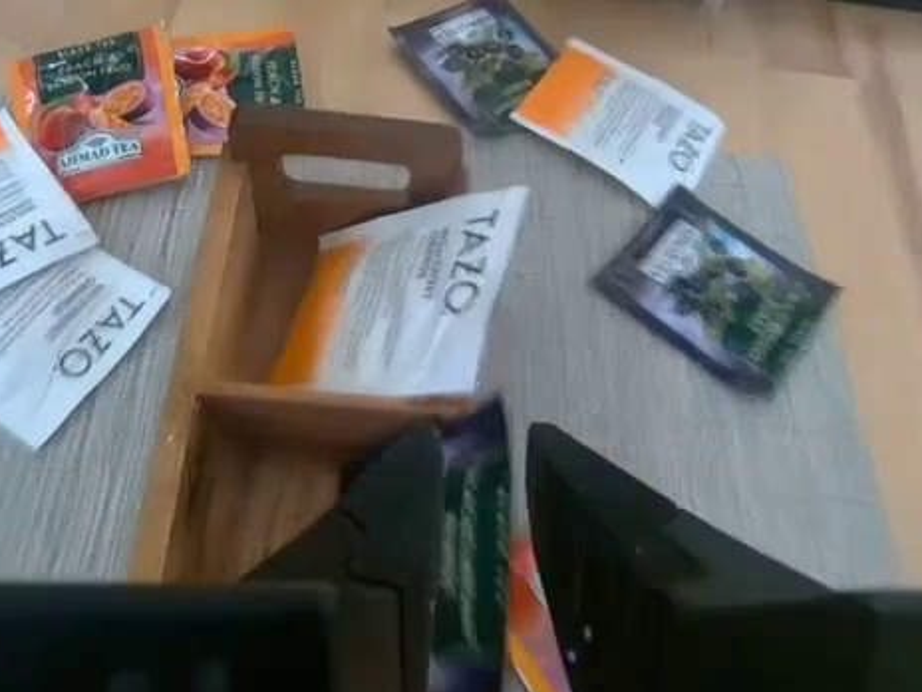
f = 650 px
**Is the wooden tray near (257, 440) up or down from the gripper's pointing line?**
Down

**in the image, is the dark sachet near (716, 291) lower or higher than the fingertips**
Higher

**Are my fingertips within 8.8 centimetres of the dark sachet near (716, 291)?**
Nope

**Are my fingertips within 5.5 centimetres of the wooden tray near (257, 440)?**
Nope

